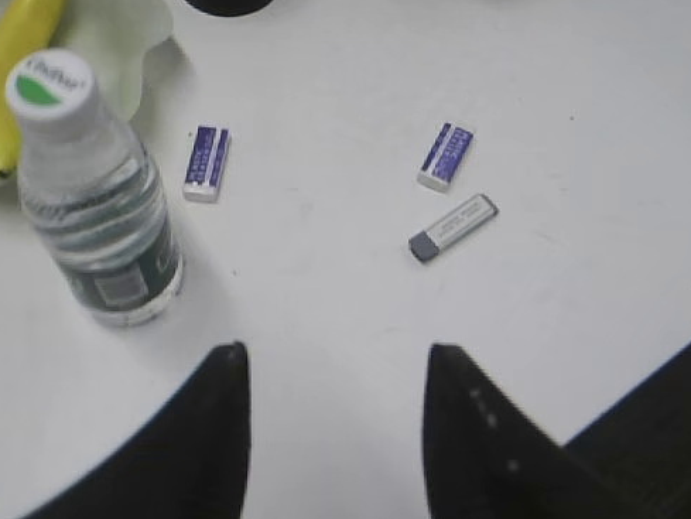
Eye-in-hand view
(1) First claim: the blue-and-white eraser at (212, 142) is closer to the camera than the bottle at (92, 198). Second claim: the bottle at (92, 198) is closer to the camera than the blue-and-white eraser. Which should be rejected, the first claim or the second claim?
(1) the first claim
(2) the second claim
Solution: 1
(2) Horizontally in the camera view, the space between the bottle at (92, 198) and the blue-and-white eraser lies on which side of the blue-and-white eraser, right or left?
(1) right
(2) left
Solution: 2
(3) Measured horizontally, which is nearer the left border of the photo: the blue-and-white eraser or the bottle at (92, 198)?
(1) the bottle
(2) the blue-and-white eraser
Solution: 1
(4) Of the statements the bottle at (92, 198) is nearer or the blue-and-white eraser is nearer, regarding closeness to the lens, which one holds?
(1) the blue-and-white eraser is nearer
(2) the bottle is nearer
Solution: 2
